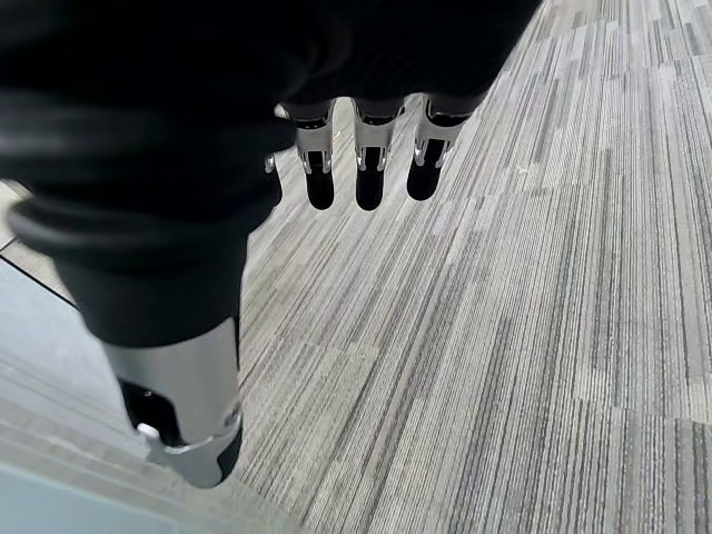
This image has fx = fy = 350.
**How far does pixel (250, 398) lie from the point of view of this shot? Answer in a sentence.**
By my estimate, pixel (250, 398) is 28.9 inches from the camera.

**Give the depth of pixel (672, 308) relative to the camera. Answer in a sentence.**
The estimated depth of pixel (672, 308) from the camera is 18.1 inches.

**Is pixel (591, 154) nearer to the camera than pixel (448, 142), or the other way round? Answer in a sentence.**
Weighing pixel (448, 142) against pixel (591, 154) for camera distance, the nearer is pixel (448, 142).

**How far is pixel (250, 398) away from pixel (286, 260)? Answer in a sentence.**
Pixel (286, 260) lies at a distance from pixel (250, 398) of about 17.2 inches.

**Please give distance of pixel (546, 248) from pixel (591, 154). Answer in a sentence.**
A straight line from pixel (546, 248) to pixel (591, 154) would be 10.5 inches long.

